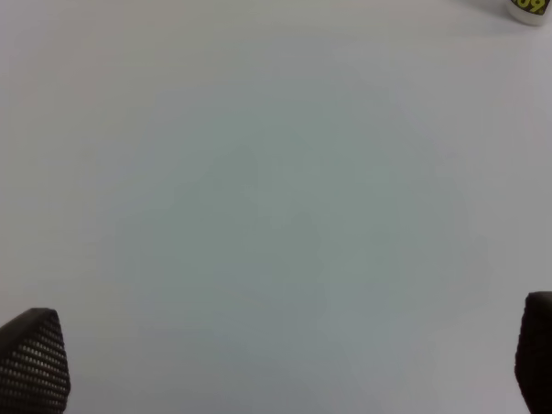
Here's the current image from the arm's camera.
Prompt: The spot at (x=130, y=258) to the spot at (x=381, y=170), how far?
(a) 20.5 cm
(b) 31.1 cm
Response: (a)

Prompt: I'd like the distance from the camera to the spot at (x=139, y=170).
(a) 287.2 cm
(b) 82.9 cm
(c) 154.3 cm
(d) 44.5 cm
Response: (d)

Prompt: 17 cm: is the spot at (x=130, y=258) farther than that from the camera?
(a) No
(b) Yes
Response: (b)

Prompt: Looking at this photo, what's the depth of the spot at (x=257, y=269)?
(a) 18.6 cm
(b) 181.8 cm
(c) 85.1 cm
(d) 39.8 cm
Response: (d)

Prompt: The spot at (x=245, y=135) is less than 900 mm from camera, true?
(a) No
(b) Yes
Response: (b)

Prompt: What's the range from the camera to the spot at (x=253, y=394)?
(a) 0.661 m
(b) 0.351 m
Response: (b)

